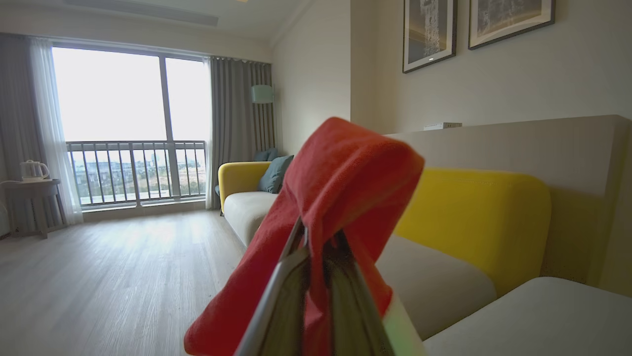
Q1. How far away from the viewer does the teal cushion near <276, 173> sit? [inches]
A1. Around 95.3 inches.

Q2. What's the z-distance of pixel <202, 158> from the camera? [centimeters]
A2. Around 345.3 centimeters.

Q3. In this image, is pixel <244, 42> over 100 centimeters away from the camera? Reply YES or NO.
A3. YES.

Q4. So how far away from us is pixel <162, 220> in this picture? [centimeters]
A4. Around 280.6 centimeters.

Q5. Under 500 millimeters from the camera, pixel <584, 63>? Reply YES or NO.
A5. NO.

